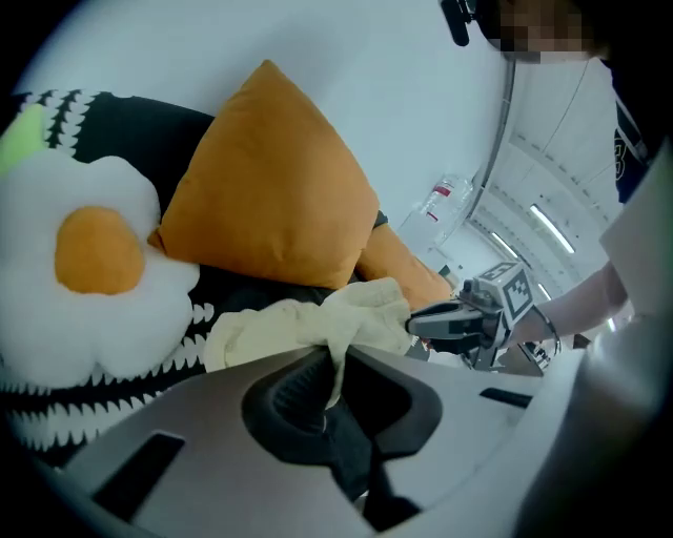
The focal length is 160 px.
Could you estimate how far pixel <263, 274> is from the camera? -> It's about 32.1 cm away.
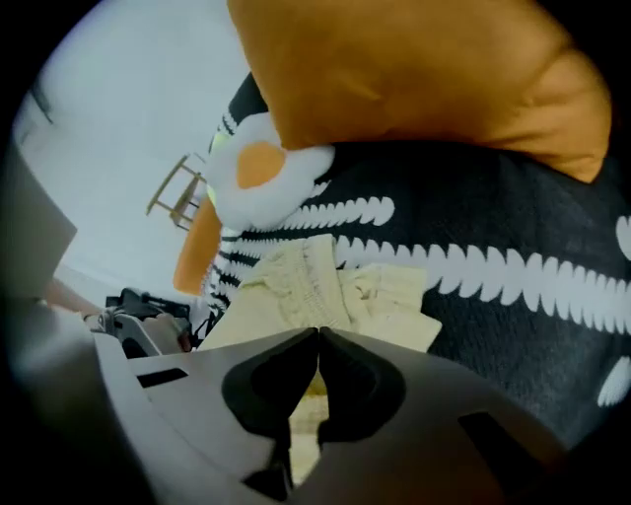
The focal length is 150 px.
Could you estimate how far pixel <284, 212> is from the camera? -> It's about 30.9 cm away.
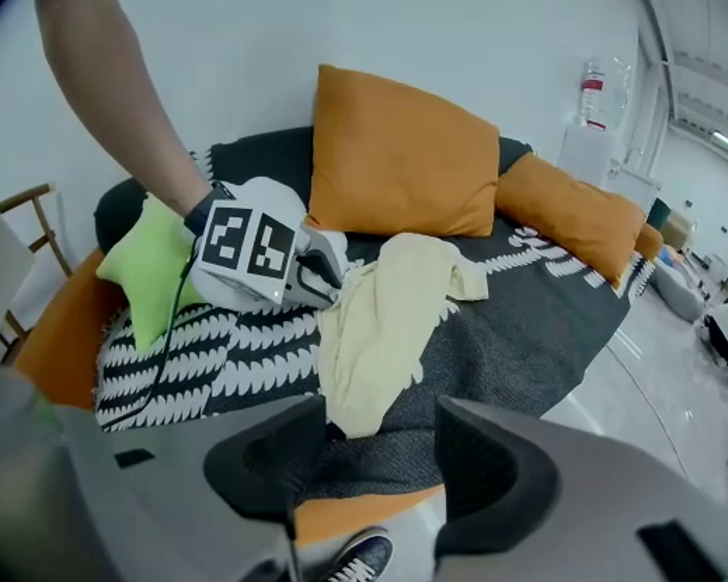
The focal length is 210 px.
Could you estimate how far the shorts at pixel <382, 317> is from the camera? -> It's about 32.2 cm away.
